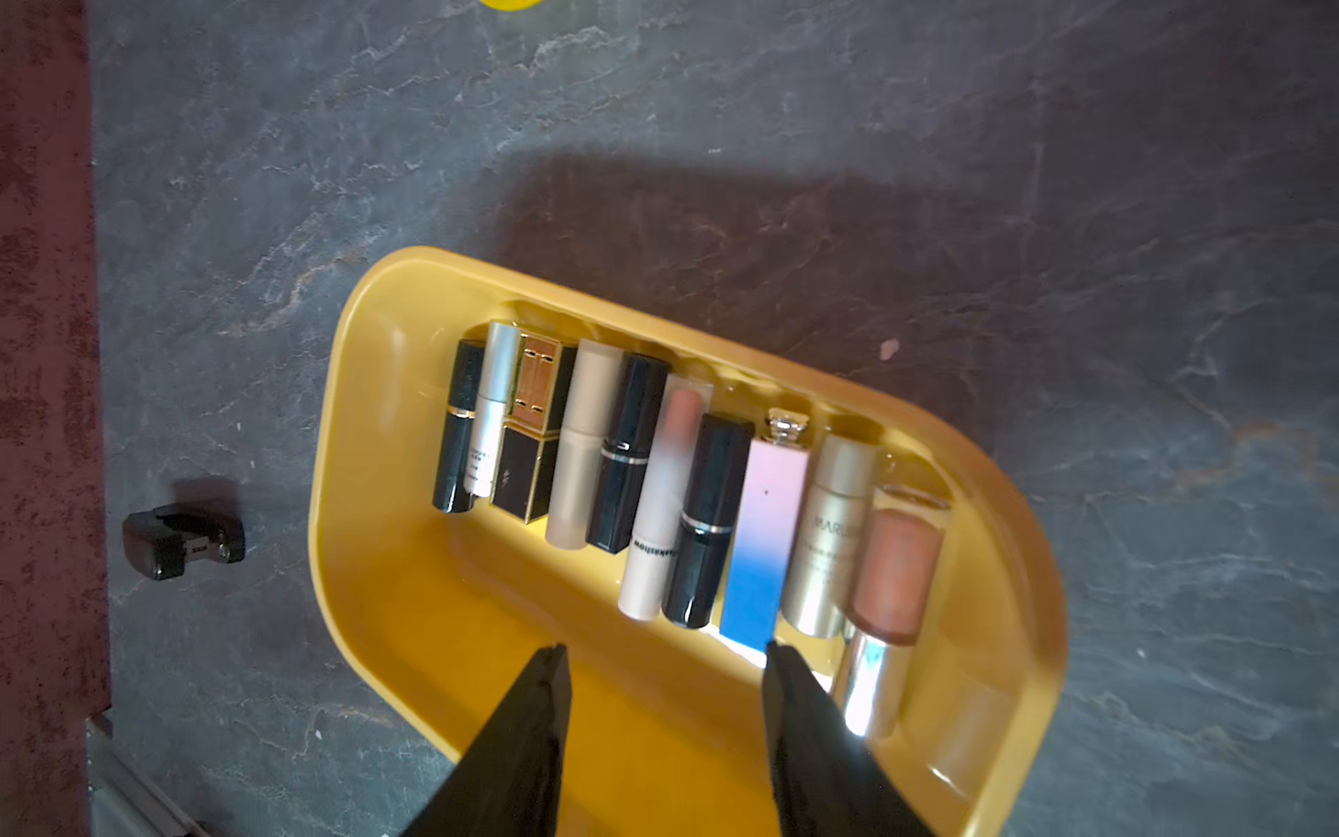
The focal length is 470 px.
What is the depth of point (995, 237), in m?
0.151
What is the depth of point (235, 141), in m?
0.326
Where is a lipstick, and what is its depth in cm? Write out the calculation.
Pixel: (708, 515)
Edge pixels: (685, 626), (730, 416)
Apparent size = √((730 − 685)² + (626 − 416)²) = 215 px
Physical size ≈ 7.7 cm
Distance = focal length × physical size / apparent size = 470 × 7.7 / 215 = 16.8 cm
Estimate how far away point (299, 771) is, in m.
0.339
